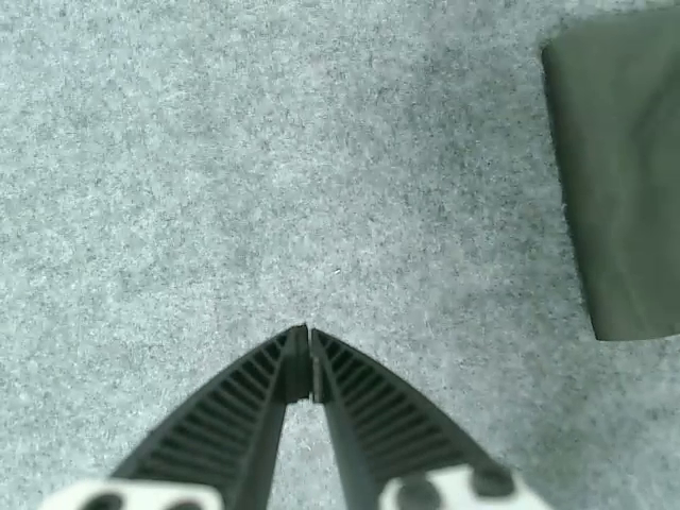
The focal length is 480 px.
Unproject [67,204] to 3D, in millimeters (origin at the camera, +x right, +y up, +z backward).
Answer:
(-161, 30, -287)

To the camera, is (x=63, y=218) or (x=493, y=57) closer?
(x=493, y=57)

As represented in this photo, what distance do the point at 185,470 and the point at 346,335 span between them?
192 mm

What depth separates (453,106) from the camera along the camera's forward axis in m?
0.260

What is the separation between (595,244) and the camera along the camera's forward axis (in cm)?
25.4

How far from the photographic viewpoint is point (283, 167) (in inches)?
10.71

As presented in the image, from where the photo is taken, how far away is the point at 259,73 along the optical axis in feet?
0.889

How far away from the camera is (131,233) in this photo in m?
0.282

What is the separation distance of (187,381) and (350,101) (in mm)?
186

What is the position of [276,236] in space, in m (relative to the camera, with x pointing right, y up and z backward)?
(-0.035, 0.011, -0.273)

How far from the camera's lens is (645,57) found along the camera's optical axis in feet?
0.817

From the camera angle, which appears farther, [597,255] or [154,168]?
[154,168]

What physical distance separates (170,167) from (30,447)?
0.192 m

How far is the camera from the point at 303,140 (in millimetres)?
270

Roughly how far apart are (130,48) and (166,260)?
0.409ft

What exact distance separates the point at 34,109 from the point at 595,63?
1.044 ft

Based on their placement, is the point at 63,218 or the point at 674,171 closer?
the point at 674,171

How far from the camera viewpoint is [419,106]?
0.262 m

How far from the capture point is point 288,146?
0.271 meters

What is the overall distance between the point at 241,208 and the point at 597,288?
0.650ft

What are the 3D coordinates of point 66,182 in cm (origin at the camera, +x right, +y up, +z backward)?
(-16.2, 4.4, -28.6)
